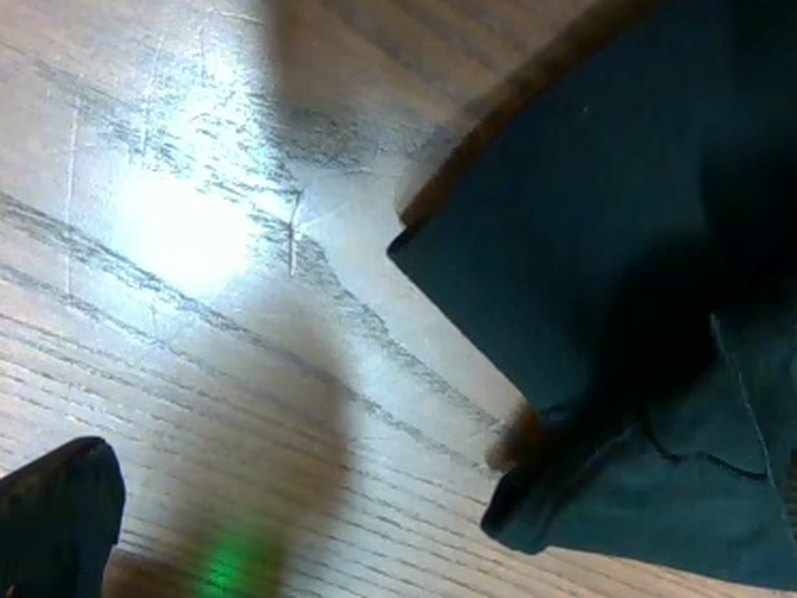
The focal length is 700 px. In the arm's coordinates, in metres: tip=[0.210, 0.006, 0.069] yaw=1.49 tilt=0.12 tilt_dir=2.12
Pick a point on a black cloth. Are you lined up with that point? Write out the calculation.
Black cloth: pixel (785, 234)
Where the gripper would land: (417, 233)
Gap right in the image ≈ 0.092 m
Gap up in the image ≈ -0.001 m
Image right, in the arm's axes = (cos(yaw), sin(yaw)) = (cos(1.49), sin(1.49)) = (0.081, 0.997)
Image up, in the arm's axes = (-sin(yaw), cos(yaw)) = (-0.997, 0.081)
Move = gap right × image right + gap up × image up = 0.092 × (0.081, 0.997) + (-0.001) × (-0.997, 0.081) = (0.008, 0.092) m
Target = tip + move = (0.210, 0.006) + (0.008, 0.092) = (0.218, 0.098) m
Distance to move = √(0.008² + 0.092²) = 0.092 m
Lined up (within 0.02 m)? 0.092 ≥ 0.02, so no
